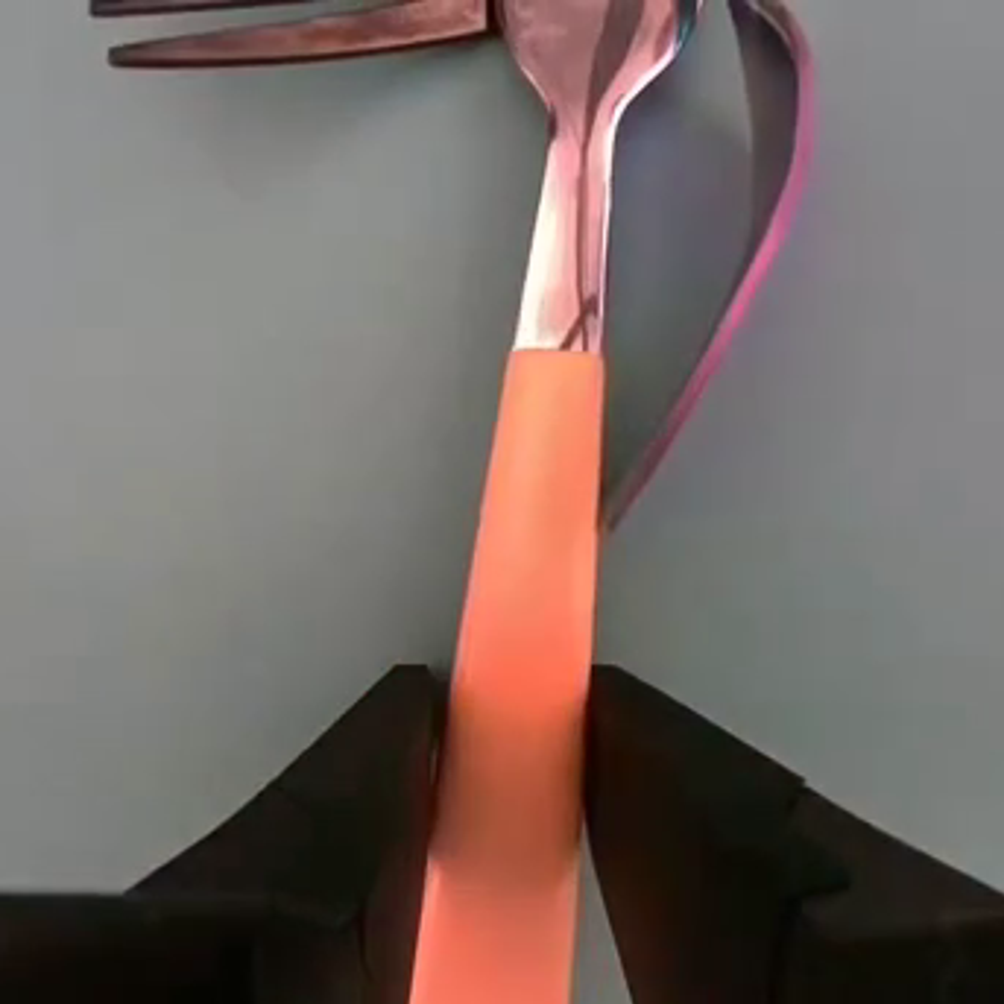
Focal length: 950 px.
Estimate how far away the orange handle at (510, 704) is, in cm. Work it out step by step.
Real size ≈ 1.3 cm
Endpoints: (451, 697), (582, 713)
Size in pixels = sqrt((582 - 451)^2 + (713 - 697)^2) = 132 px
Distance = focal length * real size / size in pixels = 950 * 1.3 / 132 = 9.4 cm
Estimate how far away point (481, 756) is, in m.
0.095
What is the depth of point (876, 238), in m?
0.100
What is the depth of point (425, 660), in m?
0.105
